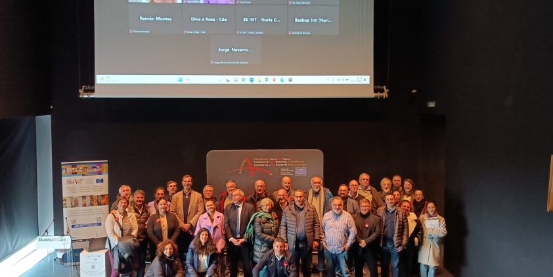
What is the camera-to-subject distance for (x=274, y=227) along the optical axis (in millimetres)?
4440

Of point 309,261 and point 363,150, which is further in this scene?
point 363,150

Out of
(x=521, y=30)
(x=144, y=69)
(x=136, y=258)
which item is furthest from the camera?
(x=144, y=69)

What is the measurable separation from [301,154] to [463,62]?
8.00ft

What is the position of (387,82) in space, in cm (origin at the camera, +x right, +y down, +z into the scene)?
(169, -85, 591)

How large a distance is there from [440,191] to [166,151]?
407cm

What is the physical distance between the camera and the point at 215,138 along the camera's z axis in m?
5.81

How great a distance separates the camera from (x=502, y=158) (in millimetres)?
4052

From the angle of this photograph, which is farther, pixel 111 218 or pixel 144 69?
pixel 144 69

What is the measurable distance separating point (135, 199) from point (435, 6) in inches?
186

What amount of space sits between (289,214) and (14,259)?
379 cm

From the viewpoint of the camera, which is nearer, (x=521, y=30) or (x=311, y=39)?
(x=521, y=30)

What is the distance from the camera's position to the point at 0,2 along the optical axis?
447 centimetres

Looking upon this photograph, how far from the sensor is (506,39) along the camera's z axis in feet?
12.9

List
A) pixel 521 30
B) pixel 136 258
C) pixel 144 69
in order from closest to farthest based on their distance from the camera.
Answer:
1. pixel 521 30
2. pixel 136 258
3. pixel 144 69

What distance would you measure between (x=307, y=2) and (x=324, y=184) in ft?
8.72

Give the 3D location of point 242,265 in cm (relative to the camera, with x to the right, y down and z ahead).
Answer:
(-41, 153, 474)

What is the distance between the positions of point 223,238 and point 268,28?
2.79 m

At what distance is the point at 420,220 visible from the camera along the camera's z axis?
4.59 m

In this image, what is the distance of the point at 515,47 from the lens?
12.5ft

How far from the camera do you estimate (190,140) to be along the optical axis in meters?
5.78

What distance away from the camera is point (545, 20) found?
3447mm

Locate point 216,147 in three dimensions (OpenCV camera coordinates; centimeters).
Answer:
(-90, 13, 581)
